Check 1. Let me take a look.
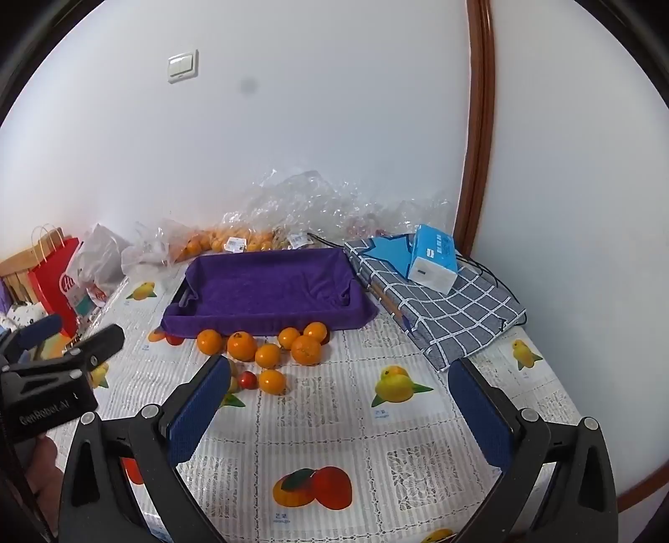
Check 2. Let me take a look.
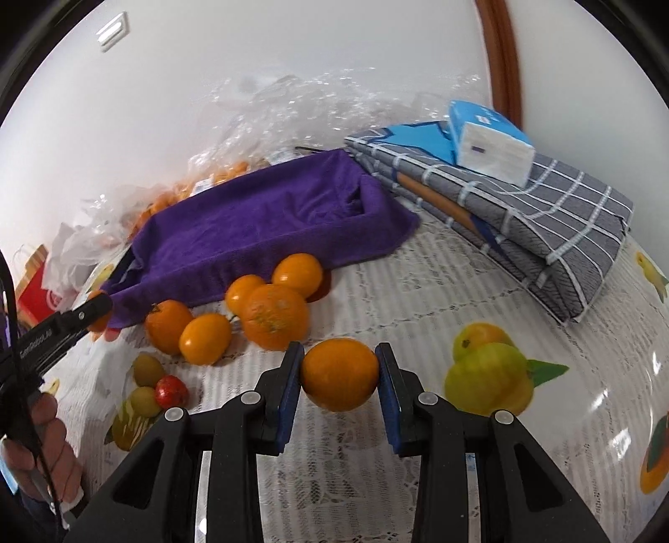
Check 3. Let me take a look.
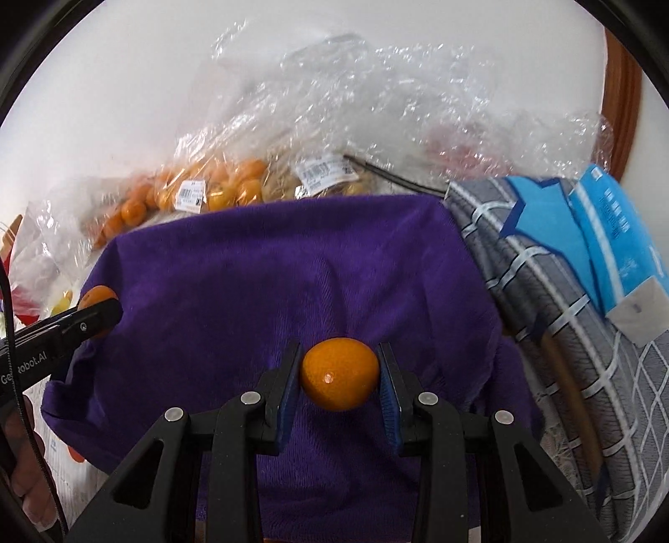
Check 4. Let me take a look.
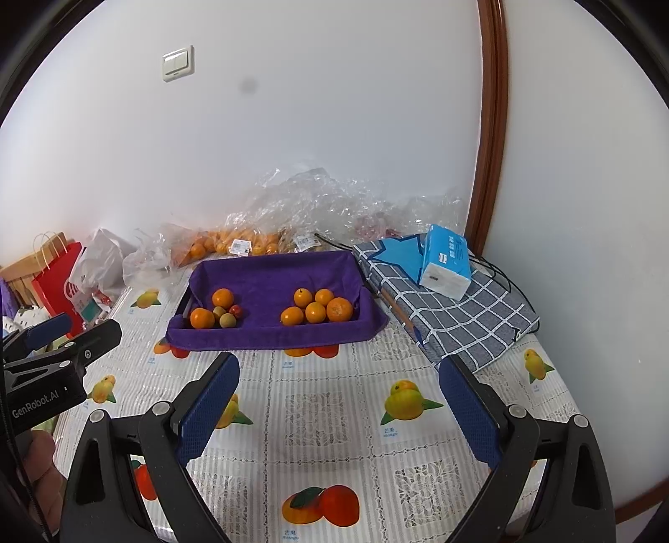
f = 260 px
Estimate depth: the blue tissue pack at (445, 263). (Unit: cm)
Roughly 41.7 cm.

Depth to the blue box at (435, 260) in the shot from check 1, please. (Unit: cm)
Roughly 44.2 cm.

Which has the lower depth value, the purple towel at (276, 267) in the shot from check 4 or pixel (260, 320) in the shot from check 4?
Pixel (260, 320) in the shot from check 4.

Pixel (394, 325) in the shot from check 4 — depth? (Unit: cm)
Roughly 41.1 cm.

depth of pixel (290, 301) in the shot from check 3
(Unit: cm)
Roughly 16.8 cm.

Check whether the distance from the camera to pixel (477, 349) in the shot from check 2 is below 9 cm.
No.

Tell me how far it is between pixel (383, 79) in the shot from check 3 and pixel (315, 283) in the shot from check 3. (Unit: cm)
Roughly 24.2 cm.

